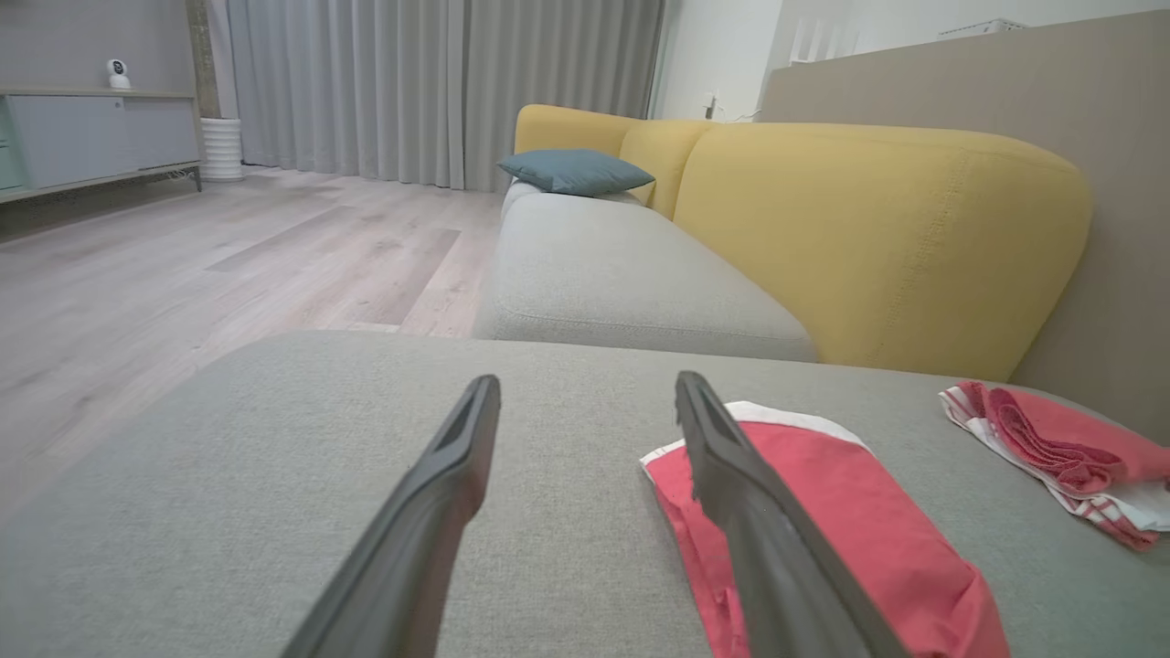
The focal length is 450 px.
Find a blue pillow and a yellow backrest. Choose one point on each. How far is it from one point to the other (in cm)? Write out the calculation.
Blue pillow: at (575, 171), depth ≈ 167.3 cm
Yellow backrest: at (877, 238), depth ≈ 67.9 cm
Offset across the image ≈ 69.7 cm
Depth offset = 167.3 - 67.9 = 99.4 cm
Straight-line distance = √(offset across the image² + depth offset²) = √(69.7² + 99.4²) = 121.4 cm
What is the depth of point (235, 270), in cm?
148.6
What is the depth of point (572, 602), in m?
0.224
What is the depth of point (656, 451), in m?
0.305
